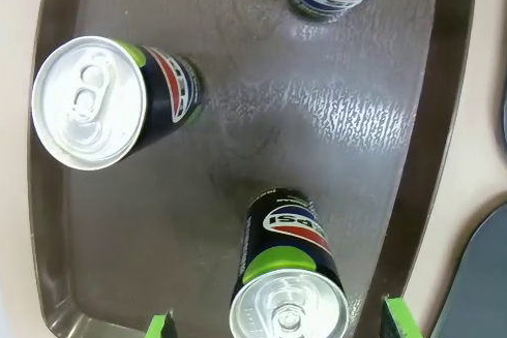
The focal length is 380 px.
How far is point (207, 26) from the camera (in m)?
0.228
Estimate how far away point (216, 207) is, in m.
0.268
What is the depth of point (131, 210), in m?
0.270
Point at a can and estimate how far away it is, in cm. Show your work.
Location: (289, 305)
Edge pixels: (238, 275), (337, 275)
Apparent span = 337 - 238 = 99 px
True span ≈ 4.3 cm
Depth = focal length · true span / apparent span = 380 · 4.3 / 99 = 16.5 cm
